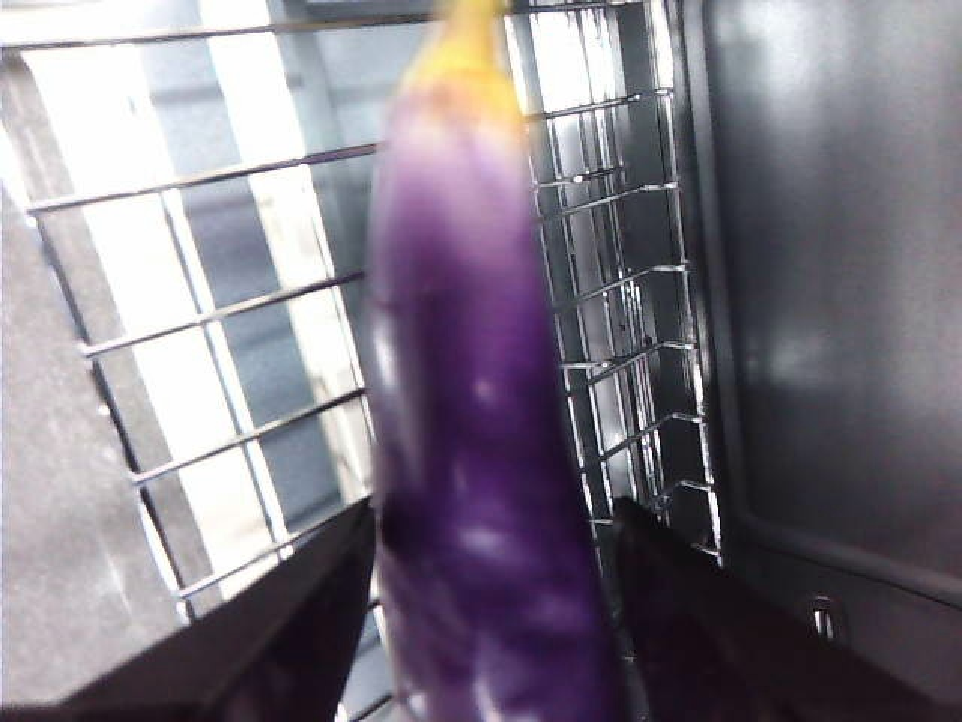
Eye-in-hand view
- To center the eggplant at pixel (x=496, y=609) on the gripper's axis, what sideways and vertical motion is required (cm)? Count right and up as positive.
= 0.0, -0.6
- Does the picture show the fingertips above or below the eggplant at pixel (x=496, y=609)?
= above
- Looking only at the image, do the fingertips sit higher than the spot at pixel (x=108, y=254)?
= no
